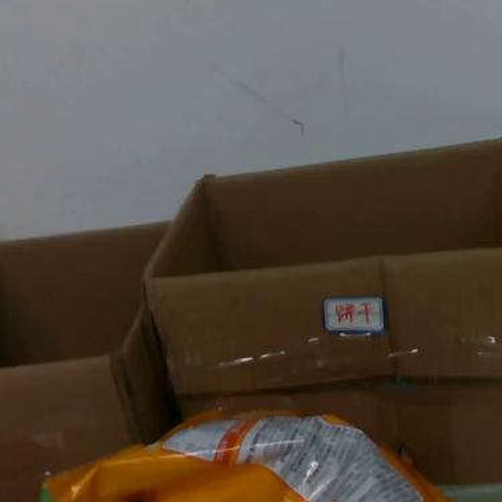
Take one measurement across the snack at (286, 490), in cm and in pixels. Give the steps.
Actual size ≈ 18.8 cm
Edges: (47, 490), (436, 490)
Size in pixels = 436 - 47 = 389 px
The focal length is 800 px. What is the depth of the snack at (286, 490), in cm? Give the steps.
Distance from the camera = focal length × actual size / size in pixels = 800 × 18.8 / 389 = 38.7 cm
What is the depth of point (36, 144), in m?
0.676
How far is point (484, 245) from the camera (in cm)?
67.2
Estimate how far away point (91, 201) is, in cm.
70.2
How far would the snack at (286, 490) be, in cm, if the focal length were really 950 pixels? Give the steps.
Distance from the camera = focal length × actual size / size in pixels = 950 × 18.8 / 389 = 45.9 cm
